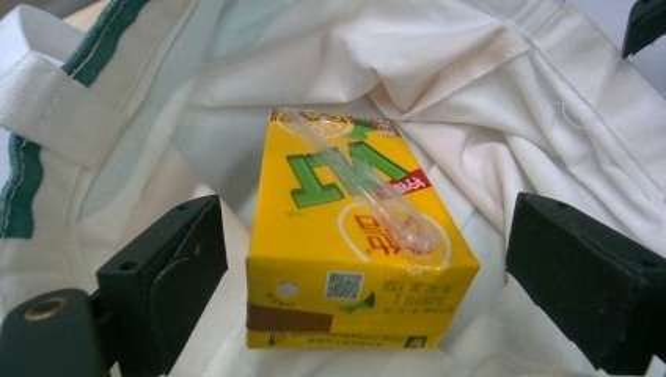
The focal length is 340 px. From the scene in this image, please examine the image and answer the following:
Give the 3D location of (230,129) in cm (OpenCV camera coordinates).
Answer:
(-6.9, -3.9, 22.7)

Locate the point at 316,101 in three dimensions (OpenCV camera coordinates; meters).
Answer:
(-0.011, -0.056, 0.218)

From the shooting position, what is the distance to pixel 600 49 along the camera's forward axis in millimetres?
168

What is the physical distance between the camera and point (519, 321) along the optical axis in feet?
0.44

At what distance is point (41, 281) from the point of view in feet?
0.33

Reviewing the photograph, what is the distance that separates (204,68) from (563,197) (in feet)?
0.68

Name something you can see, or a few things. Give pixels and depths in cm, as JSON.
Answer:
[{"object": "white tote bag", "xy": [472, 101], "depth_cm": 19.0}]

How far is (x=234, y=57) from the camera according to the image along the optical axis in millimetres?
203

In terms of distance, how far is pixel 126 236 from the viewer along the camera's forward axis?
146 millimetres

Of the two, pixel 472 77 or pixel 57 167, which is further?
pixel 472 77

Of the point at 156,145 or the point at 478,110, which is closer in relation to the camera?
the point at 156,145

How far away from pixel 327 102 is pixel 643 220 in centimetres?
17.9

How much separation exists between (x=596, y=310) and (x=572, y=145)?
0.462 feet

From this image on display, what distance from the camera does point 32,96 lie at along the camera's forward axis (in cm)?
10.0

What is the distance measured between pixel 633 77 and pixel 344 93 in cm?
14.6

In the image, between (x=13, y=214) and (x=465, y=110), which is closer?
(x=13, y=214)

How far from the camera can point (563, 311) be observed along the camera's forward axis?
7.9cm

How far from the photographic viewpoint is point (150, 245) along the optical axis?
7.1 cm
